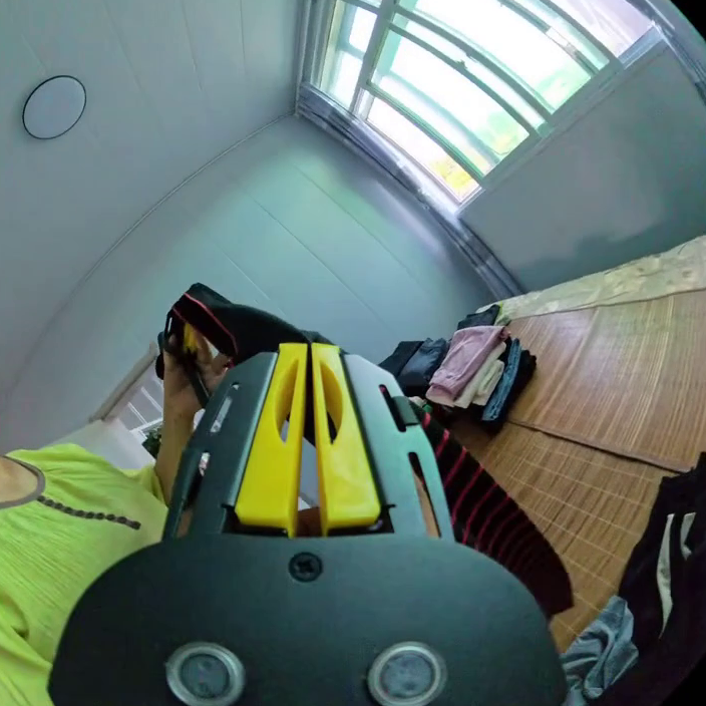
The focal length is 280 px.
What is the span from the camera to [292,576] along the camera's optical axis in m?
0.04

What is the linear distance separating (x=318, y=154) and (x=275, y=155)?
383 mm

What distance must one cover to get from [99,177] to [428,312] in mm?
2627

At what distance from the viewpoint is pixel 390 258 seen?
2195mm

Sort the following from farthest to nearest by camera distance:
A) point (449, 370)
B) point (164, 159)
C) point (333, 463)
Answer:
point (164, 159) > point (449, 370) > point (333, 463)

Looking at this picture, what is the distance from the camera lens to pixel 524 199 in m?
1.49

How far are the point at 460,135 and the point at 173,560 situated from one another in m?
2.30

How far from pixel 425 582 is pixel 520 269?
7.861ft

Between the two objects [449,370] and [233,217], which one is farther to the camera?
[233,217]

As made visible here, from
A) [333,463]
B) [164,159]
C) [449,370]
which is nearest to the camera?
[333,463]

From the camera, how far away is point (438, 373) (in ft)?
3.26

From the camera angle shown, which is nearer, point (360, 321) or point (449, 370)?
point (449, 370)

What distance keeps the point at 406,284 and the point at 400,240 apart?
38.1 centimetres

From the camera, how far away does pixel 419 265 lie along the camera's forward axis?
88.26 inches

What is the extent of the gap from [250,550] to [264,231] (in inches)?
90.35

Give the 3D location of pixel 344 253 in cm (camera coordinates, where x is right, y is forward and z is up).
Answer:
(-5.4, 212.1, 77.6)

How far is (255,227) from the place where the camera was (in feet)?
6.54

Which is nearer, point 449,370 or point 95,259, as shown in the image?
point 449,370

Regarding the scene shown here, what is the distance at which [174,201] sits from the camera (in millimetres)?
1870

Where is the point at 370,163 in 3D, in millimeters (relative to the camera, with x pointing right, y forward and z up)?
(198, 2137, 1630)

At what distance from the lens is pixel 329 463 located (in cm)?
7.0

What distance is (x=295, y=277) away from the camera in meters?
2.03

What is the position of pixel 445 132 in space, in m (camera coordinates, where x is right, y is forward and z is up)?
(0.714, 1.607, 1.546)
